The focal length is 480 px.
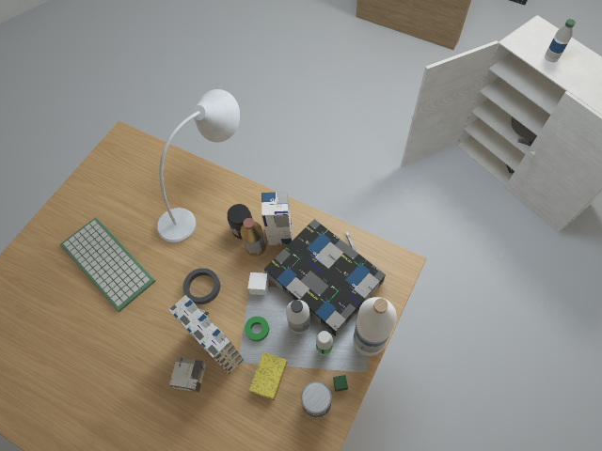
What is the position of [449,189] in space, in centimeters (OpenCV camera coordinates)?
(72.4, -17.7, 231.4)

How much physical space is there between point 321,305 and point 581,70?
1.36m

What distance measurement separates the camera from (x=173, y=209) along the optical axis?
1.50 meters

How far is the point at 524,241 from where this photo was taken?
2170 millimetres

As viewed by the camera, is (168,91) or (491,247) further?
(168,91)

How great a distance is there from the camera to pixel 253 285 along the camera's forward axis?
1341 millimetres

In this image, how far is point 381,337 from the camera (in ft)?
3.65

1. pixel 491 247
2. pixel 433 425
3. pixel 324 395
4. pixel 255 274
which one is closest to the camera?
pixel 324 395

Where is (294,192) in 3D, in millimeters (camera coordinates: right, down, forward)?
(-30, -163, 2344)

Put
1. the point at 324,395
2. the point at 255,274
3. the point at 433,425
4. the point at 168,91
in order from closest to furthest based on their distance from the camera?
the point at 324,395, the point at 255,274, the point at 433,425, the point at 168,91

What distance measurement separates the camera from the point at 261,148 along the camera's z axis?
2470 mm

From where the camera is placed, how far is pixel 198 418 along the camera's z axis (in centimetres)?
123.4

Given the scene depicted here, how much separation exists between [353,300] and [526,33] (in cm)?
133.8

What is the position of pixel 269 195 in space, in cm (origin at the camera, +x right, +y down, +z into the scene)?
(-8.6, -8.1, 130.6)

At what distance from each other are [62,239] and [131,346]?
16.68 inches

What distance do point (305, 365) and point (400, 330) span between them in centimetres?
83.9

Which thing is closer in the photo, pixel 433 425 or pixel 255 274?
pixel 255 274

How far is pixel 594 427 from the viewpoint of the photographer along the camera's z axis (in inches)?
71.08

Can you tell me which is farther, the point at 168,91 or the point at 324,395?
the point at 168,91

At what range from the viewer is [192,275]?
1.39 metres

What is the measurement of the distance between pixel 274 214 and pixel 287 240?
0.16 m

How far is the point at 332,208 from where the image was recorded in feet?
7.53

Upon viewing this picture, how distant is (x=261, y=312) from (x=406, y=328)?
2.901 feet
